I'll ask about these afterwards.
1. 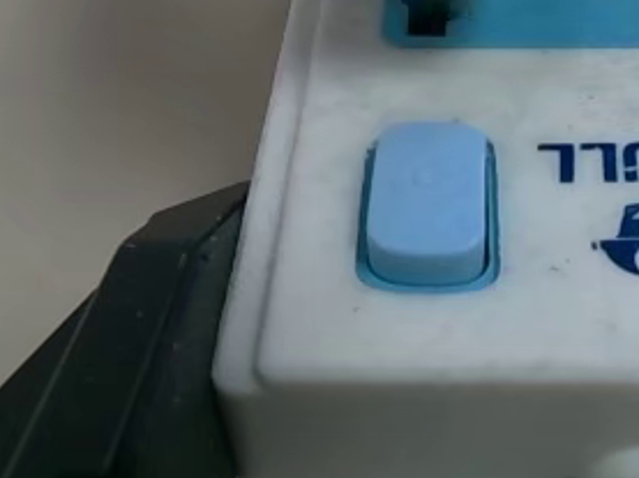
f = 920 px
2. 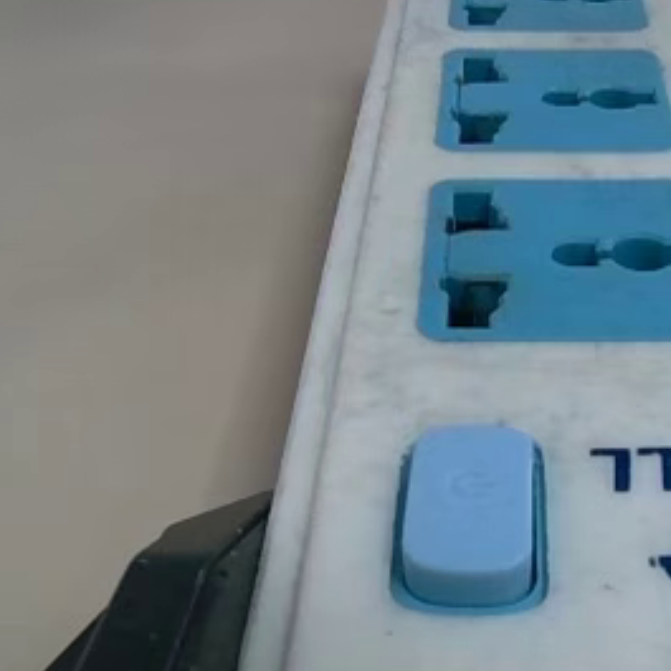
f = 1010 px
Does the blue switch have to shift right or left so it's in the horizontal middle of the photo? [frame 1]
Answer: Left
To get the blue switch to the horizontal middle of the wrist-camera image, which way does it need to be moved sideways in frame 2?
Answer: Left
